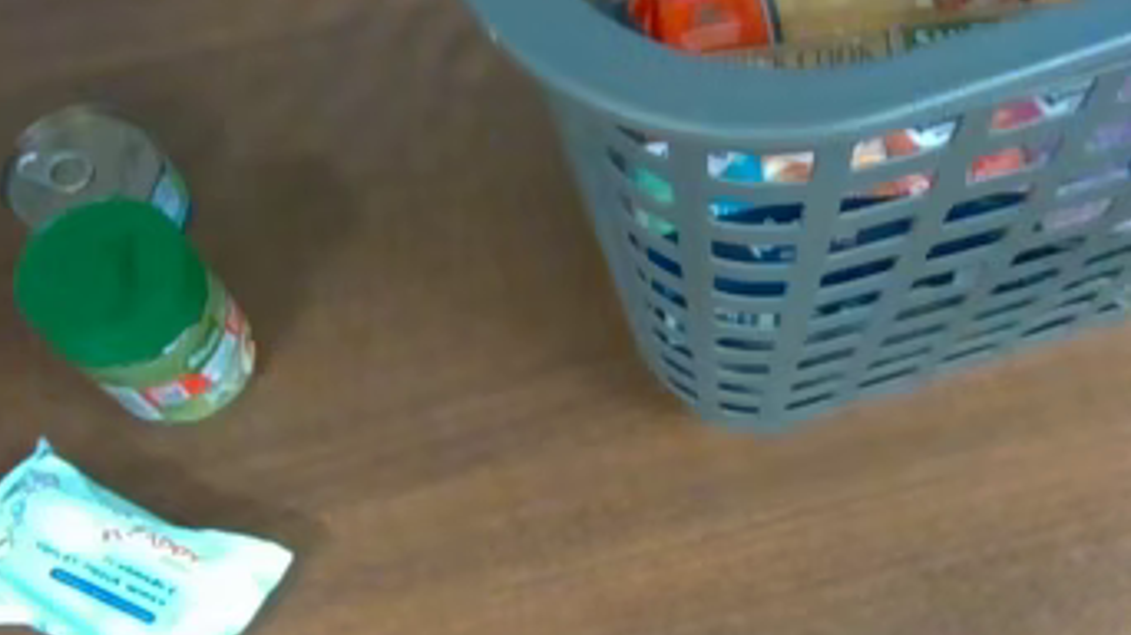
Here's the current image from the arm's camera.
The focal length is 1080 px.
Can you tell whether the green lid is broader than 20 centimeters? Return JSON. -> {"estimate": false}
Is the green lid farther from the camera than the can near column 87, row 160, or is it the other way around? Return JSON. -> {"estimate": "can"}
